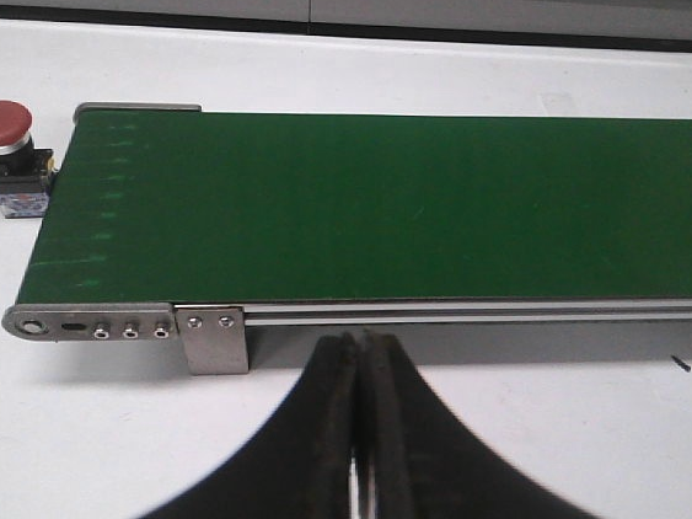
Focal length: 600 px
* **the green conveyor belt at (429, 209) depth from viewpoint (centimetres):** 35.5
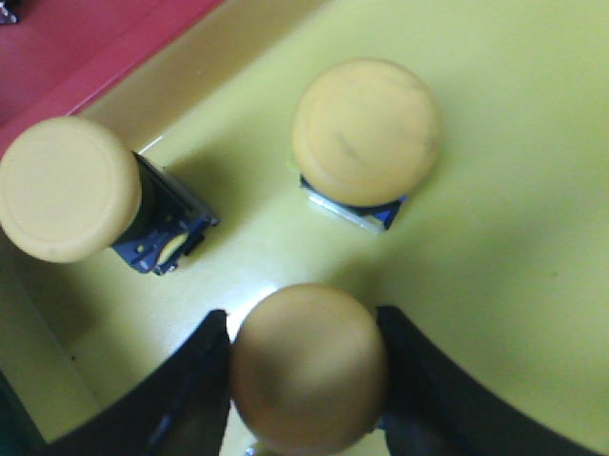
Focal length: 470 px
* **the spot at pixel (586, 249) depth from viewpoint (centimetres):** 18.0
